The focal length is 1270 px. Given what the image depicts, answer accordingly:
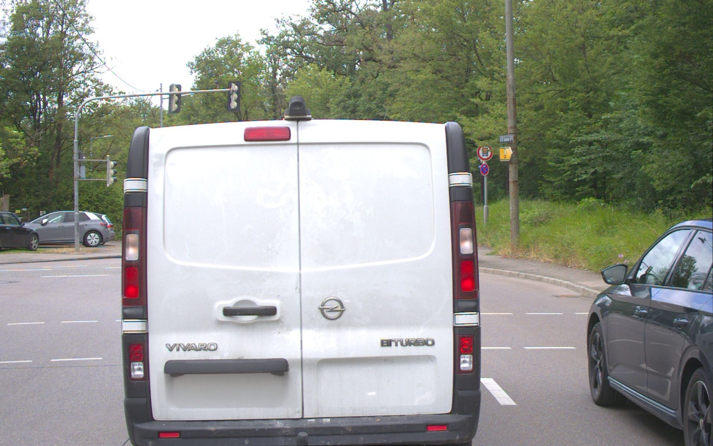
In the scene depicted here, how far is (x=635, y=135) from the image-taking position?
124 feet

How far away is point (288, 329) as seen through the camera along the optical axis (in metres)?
6.08

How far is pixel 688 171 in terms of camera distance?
33.9 meters

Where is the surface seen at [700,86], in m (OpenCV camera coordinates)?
(8.24, -3.11, 30.21)

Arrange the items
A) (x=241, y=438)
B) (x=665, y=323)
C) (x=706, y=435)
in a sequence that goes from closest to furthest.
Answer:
1. (x=241, y=438)
2. (x=706, y=435)
3. (x=665, y=323)

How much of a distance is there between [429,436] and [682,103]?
82.2 feet

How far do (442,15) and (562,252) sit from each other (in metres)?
36.9

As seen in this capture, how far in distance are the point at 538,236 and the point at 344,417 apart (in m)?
26.5

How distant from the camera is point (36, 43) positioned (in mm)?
62089

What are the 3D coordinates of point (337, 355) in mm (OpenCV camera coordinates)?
(-80, 648, 6076)

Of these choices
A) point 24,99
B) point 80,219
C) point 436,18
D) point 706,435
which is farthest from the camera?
point 436,18

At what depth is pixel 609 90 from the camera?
1541 inches

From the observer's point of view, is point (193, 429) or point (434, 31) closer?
point (193, 429)

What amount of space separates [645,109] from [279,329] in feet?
102

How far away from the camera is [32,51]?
6275 cm

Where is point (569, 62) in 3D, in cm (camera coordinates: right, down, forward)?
(665, -480, 3936)

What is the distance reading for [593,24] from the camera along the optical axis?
128 ft

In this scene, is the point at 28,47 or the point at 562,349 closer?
the point at 562,349

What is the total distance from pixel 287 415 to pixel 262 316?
0.48 m

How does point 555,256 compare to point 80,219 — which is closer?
point 555,256

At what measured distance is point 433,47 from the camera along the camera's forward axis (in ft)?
221

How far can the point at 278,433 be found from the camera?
6.07m

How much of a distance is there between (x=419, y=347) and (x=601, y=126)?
108ft
